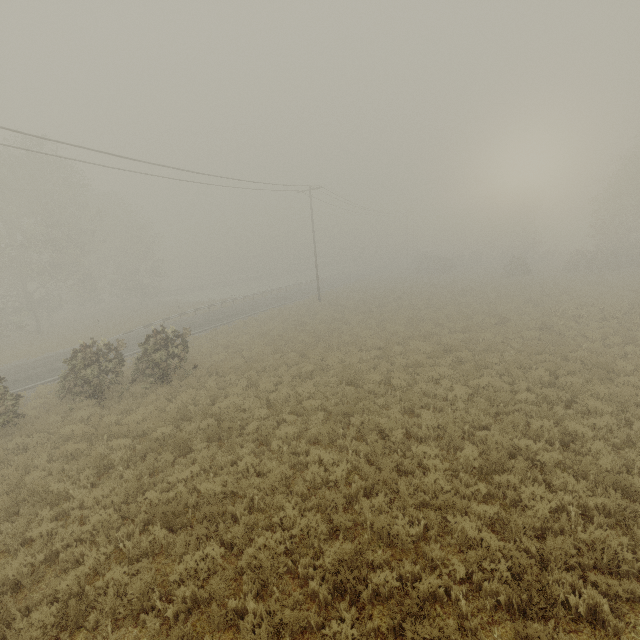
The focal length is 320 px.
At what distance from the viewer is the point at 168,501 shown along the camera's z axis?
25.6ft

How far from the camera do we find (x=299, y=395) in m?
12.7

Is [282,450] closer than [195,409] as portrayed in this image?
Yes

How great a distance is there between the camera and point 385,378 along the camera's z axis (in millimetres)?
13570

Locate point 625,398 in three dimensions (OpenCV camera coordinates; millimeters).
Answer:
(9219, 2369, 9656)

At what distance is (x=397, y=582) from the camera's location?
17.1 ft

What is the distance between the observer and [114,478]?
8836mm

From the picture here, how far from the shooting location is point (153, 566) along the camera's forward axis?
5965 millimetres

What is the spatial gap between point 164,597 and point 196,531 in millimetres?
1042

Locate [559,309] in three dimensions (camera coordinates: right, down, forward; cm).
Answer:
(1491, -65, 1992)

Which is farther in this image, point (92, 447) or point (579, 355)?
point (579, 355)

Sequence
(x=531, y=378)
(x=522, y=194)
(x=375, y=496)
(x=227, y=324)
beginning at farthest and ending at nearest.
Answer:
(x=522, y=194), (x=227, y=324), (x=531, y=378), (x=375, y=496)

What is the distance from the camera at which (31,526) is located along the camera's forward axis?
23.7 ft

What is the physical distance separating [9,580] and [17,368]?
20.0 metres

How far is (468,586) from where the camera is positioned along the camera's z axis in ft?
16.7

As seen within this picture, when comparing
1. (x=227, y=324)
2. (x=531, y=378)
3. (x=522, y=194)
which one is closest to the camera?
(x=531, y=378)

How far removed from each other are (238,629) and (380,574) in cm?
239

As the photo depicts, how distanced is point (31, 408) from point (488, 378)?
1911cm

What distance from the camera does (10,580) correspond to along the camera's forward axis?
577 cm

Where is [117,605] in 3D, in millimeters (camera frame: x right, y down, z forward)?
(-3374, 4757, 5332)

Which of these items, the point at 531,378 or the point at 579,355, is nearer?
the point at 531,378
